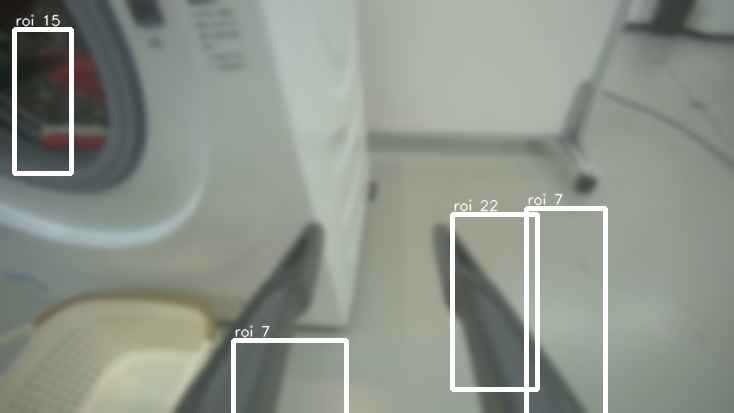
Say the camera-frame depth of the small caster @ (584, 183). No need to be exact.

Approximately 27 inches

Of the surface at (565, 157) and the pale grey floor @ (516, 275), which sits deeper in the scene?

The surface at (565, 157)

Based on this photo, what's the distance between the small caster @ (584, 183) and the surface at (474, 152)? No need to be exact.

Approximately 12 inches

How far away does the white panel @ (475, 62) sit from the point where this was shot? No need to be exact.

Approximately 26 inches

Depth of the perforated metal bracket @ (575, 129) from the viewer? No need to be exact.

Approximately 29 inches

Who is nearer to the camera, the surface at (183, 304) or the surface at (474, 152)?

The surface at (183, 304)

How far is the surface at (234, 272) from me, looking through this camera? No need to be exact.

Approximately 14 inches

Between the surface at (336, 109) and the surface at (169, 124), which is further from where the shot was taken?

The surface at (336, 109)

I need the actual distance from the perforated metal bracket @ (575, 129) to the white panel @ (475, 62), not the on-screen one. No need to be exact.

Approximately 13 inches

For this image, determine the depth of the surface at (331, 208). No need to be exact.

Approximately 13 inches

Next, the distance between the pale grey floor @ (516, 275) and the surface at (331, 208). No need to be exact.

Approximately 16 inches

